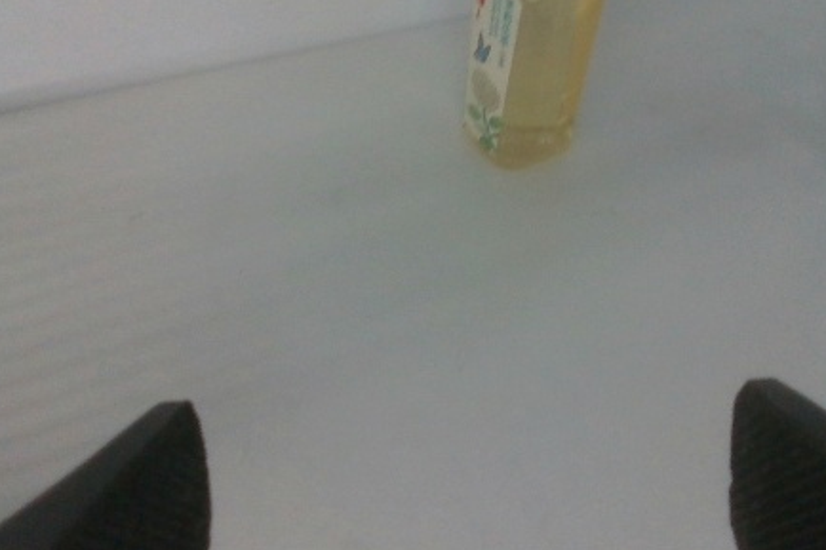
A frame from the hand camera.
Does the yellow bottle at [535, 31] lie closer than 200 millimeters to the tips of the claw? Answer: No.
